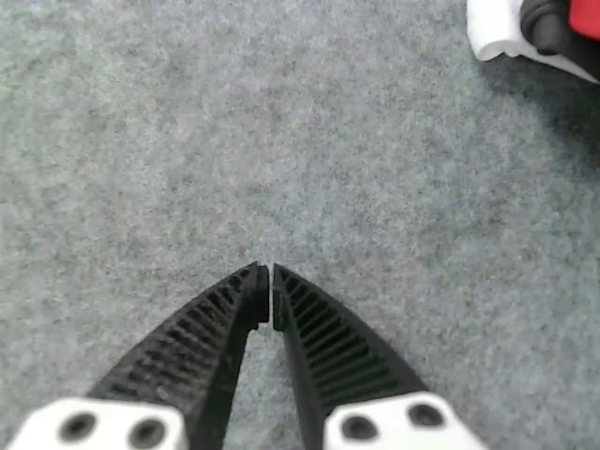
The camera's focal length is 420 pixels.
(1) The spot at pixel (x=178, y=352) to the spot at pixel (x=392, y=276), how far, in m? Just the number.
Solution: 0.069
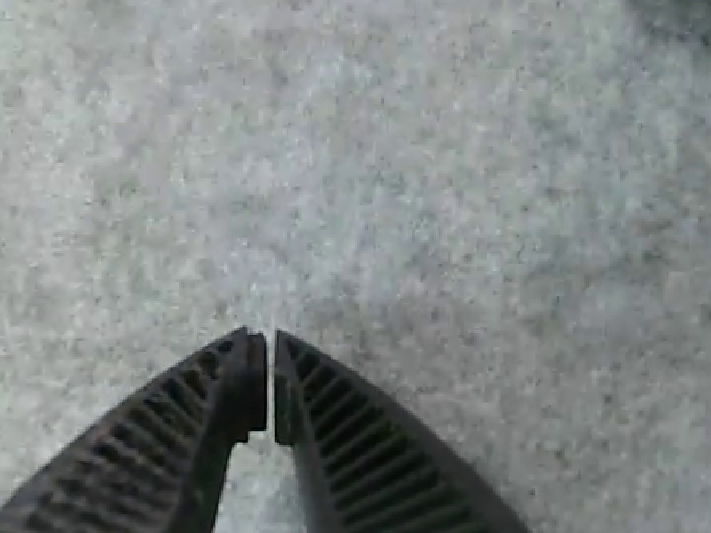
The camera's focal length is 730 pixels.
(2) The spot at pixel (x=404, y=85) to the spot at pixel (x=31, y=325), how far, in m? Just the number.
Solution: 0.084
